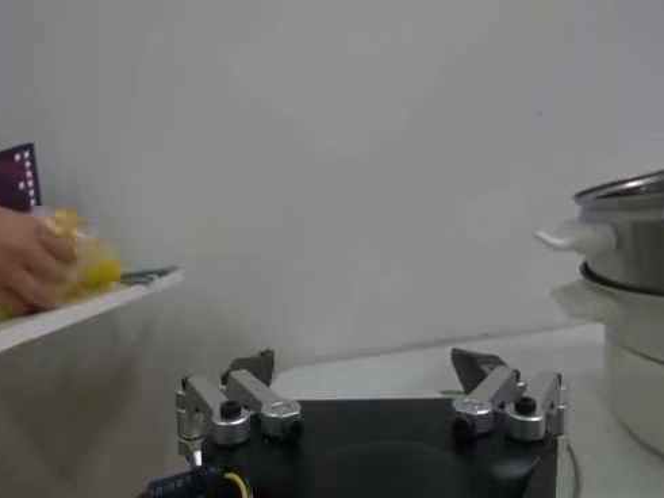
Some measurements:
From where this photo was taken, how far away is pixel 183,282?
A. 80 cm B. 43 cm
A
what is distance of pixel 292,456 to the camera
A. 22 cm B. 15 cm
B
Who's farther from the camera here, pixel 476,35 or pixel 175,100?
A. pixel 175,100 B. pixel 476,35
A
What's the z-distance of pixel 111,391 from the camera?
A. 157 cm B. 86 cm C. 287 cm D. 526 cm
B
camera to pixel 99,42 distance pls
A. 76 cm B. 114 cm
A
